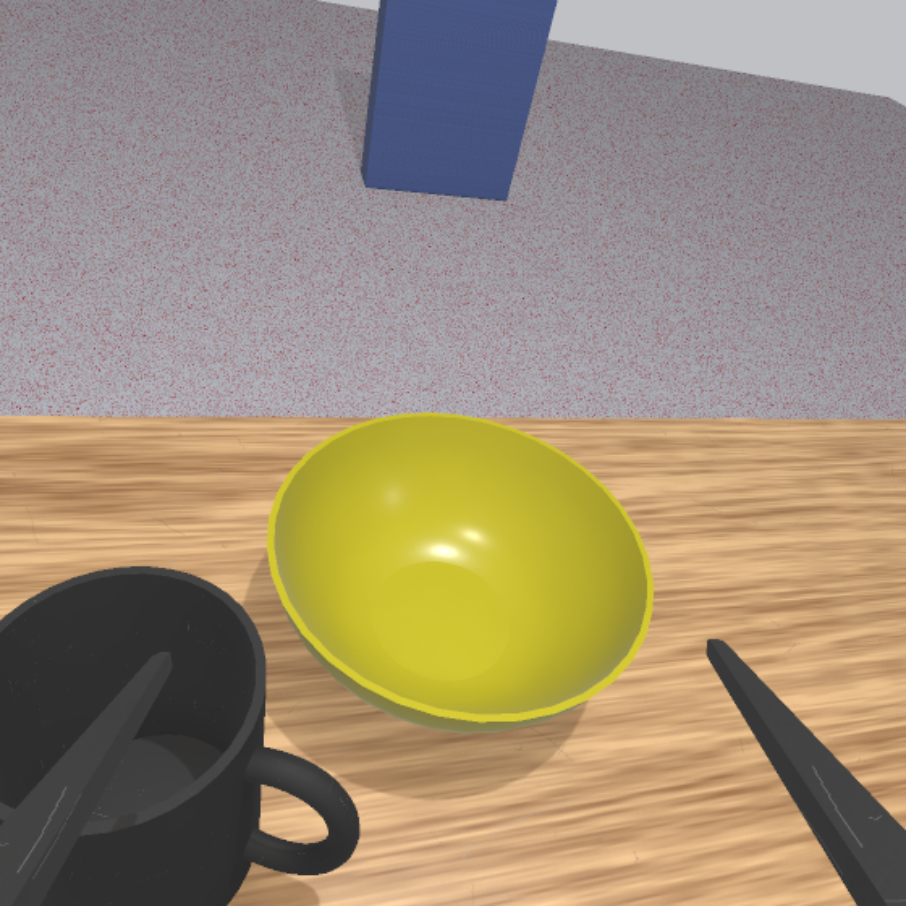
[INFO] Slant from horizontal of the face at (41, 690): 90°
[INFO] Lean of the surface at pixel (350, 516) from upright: 39°
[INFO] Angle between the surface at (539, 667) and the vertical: 50°
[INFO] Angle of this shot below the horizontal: 41°
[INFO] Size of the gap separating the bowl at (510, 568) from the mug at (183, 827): 0.029 m
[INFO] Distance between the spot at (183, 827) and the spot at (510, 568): 0.232 m
